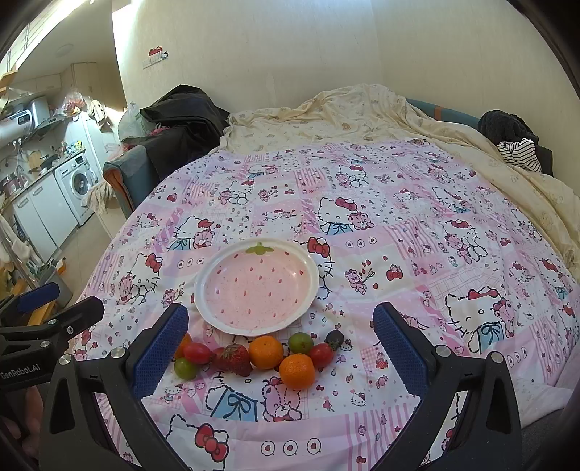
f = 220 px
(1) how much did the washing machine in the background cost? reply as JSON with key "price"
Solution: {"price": "can't tell from the photo"}
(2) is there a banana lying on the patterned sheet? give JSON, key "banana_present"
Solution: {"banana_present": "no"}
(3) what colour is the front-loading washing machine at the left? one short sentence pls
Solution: The washing machine is white.
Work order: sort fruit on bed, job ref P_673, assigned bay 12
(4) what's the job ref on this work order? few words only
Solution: Job ref P_673
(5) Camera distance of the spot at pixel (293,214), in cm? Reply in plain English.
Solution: About 49.1 centimeters.
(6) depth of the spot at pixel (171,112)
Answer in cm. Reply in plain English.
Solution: I'd estimate 101.7 centimeters.
